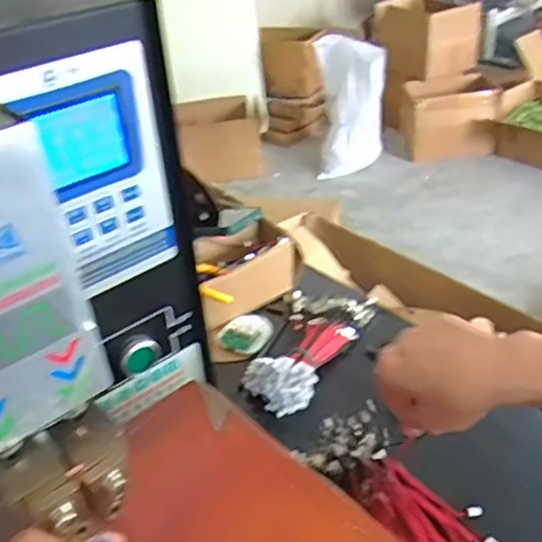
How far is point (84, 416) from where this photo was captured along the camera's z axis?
0.302m

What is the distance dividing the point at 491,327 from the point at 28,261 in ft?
3.290

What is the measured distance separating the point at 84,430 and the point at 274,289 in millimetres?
435

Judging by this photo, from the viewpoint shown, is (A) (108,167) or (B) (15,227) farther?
(A) (108,167)

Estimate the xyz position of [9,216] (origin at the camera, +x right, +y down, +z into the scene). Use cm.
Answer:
(-9.4, -2.0, 22.4)

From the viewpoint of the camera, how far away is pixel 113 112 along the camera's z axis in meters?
0.375

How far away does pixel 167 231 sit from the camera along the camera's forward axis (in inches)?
17.19

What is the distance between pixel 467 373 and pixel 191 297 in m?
0.207

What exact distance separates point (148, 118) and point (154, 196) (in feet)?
0.175

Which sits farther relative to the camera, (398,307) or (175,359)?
(398,307)

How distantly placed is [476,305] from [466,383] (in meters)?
0.886

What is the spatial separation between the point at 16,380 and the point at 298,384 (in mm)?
349

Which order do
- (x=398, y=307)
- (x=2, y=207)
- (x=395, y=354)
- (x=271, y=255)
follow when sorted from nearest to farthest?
(x=2, y=207)
(x=395, y=354)
(x=271, y=255)
(x=398, y=307)

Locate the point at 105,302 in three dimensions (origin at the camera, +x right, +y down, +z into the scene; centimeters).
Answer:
(-11.6, 2.2, 43.7)

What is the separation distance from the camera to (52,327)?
0.255 metres

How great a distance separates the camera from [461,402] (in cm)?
39.4

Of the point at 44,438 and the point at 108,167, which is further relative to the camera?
the point at 108,167

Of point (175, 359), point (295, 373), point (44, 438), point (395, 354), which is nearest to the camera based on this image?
point (44, 438)

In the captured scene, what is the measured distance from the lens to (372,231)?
2726 mm

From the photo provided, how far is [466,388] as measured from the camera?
1.289ft

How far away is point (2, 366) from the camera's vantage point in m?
0.246

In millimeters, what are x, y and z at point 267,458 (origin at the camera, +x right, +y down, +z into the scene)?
(-2, 119, 397)

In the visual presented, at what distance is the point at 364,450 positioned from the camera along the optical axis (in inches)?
20.59
